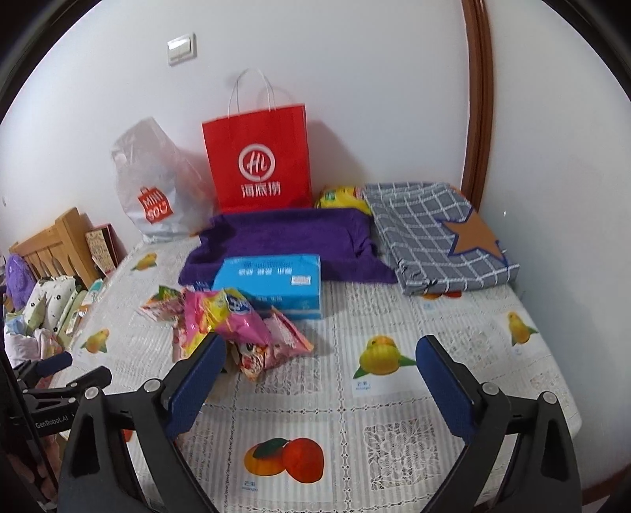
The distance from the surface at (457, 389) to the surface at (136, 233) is 0.987 meters.
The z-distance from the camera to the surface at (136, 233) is 0.706 meters.
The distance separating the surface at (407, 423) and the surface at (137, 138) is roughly 0.675 meters.
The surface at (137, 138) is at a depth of 0.352 meters.
